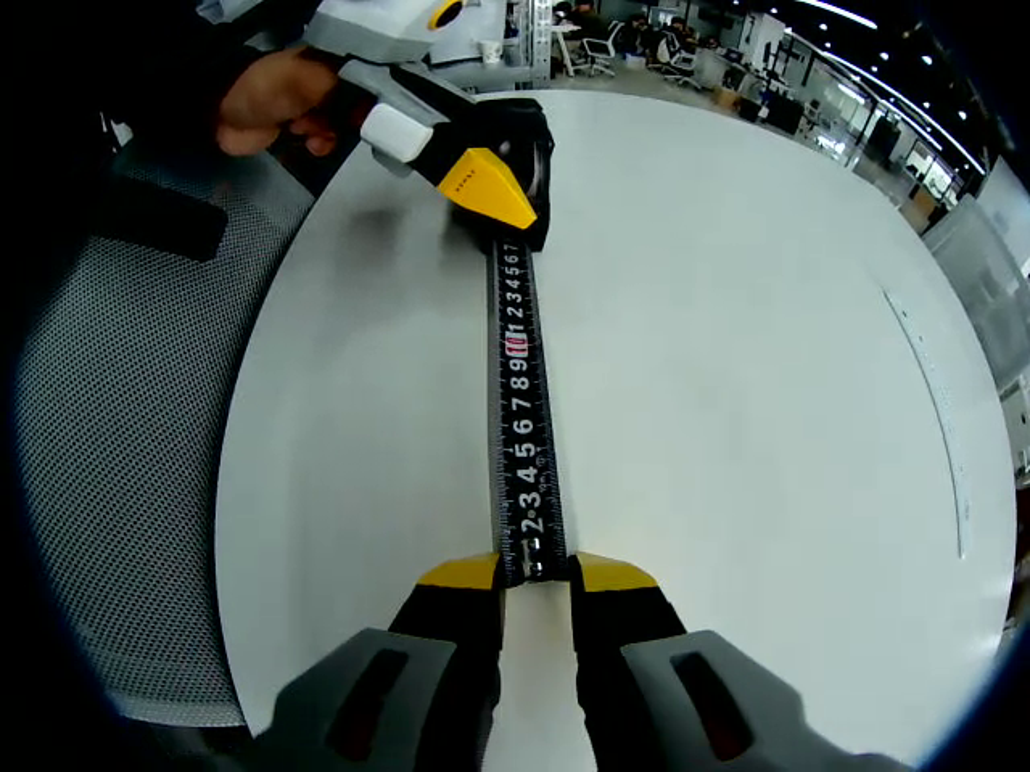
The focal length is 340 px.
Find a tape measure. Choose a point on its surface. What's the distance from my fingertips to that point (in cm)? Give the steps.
Where the fingertips would meet: pixel (538, 551), depth ≈ 12.5 cm
Tape measure: pixel (527, 497), depth ≈ 12.3 cm
Ahead = object depth - fingertip depth = 12.3 - 12.5 = -0.2 cm
Right of the fingertips ≈ -0.4 cm
Down from the fingertips ≈ -2.3 cm
Straight-line distance = √(ahead² + right² + down²) = √((-0.2)² + (-0.4)² + (-2.3)²) = 2.3 cm
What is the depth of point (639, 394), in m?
0.156
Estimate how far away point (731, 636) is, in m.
0.105
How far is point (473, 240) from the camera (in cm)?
20.3
